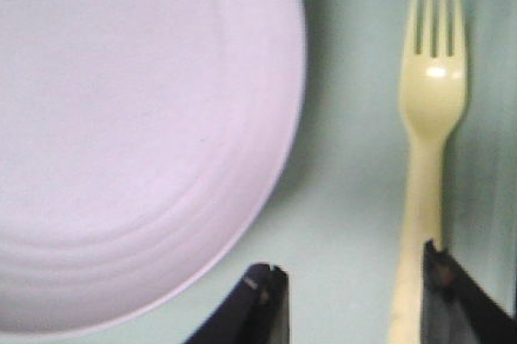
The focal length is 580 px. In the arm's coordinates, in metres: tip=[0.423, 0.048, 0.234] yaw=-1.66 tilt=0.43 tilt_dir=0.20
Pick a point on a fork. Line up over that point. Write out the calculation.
Fork: pixel (433, 60)
Going straight down, the gripper lands at: (390, 237)
Error right in the image ≈ 0.020 m
Error up in the image ≈ 0.069 m
Image right, in the arm's axes = (cos(yaw), sin(yaw)) = (cos(-1.66), sin(-1.66)) = (-0.089, -0.996)
Image up, in the arm's axes = (-sin(yaw), cos(yaw)) = (0.996, -0.089)
Move = error right × image right + error up × image up = 0.020 × (-0.089, -0.996) + 0.069 × (0.996, -0.089) = (0.067, -0.026) m
Target = tip + move = (0.423, 0.048) + (0.067, -0.026) = (0.490, 0.022) m
Distance to move = √(0.067² + (-0.026)²) = 0.072 m
Lined up to begin with (within 0.02 m)? 0.072 ≥ 0.02, so no
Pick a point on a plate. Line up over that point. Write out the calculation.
Plate: pixel (136, 31)
Going straight down, the gripper lands at: (390, 237)
Error right in the image ≈ -0.101 m
Error up in the image ≈ 0.086 m
Image right, in the arm's axes = (cos(yaw), sin(yaw)) = (cos(-1.66), sin(-1.66)) = (-0.089, -0.996)
Image up, in the arm's axes = (-sin(yaw), cos(yaw)) = (0.996, -0.089)
Move = error right × image right + error up × image up = -0.101 × (-0.089, -0.996) + 0.086 × (0.996, -0.089) = (0.095, 0.093) m
Target = tip + move = (0.423, 0.048) + (0.095, 0.093) = (0.518, 0.141) m
Distance to move = √(0.095² + 0.093²) = 0.133 m
Lined up to begin with (within 0.02 m)? 0.133 ≥ 0.02, so no
